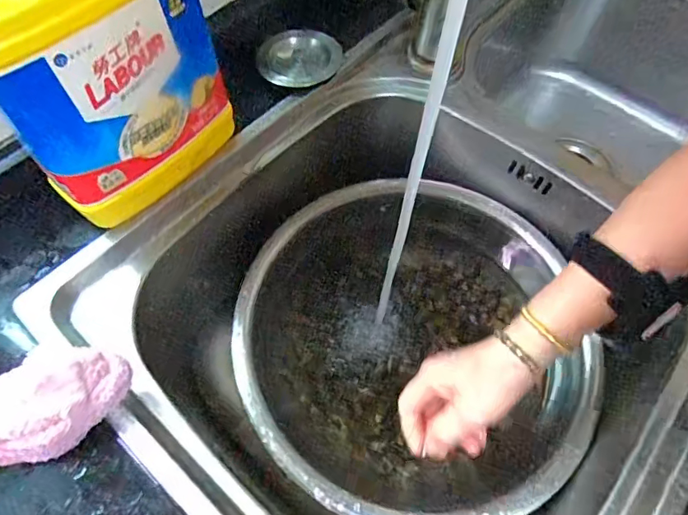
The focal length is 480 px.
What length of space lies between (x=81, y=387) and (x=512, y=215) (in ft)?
1.383

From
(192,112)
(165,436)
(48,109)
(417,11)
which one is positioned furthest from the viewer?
(417,11)

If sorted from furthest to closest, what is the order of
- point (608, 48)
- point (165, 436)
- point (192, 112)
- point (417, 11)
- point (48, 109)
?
point (608, 48) > point (417, 11) > point (192, 112) > point (165, 436) > point (48, 109)

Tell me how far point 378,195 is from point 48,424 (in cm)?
36.6

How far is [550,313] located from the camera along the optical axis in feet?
1.102

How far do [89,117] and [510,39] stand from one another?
0.592 m

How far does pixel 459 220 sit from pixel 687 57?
0.379m

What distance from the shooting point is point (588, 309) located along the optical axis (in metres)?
0.322

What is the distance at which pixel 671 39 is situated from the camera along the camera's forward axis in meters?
0.603

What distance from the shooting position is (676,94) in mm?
641

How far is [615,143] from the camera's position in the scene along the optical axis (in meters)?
0.712

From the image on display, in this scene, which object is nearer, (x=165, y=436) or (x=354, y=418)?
(x=165, y=436)

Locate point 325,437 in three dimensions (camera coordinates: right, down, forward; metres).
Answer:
(-0.019, 0.181, 0.488)

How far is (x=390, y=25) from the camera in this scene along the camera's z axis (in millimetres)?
493

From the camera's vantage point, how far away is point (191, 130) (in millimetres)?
375

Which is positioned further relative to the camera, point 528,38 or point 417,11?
point 528,38

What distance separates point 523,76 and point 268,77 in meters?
0.441

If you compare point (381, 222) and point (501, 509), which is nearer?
point (501, 509)

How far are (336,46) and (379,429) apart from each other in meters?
0.391

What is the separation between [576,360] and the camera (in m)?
0.414

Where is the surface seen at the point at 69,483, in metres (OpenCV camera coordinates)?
(-0.172, 0.142, 0.303)

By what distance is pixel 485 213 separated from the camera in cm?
51.7

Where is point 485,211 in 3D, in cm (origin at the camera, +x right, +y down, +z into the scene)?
(15.3, -4.9, 51.7)
